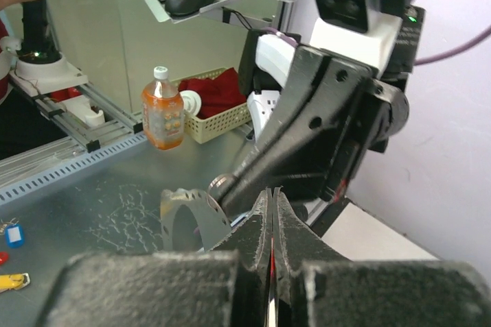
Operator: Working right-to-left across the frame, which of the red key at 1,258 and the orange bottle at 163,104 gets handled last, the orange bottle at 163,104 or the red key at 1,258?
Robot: The red key
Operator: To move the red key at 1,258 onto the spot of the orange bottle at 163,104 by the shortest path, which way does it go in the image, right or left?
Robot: Right
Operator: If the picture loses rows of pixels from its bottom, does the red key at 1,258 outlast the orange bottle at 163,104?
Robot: No
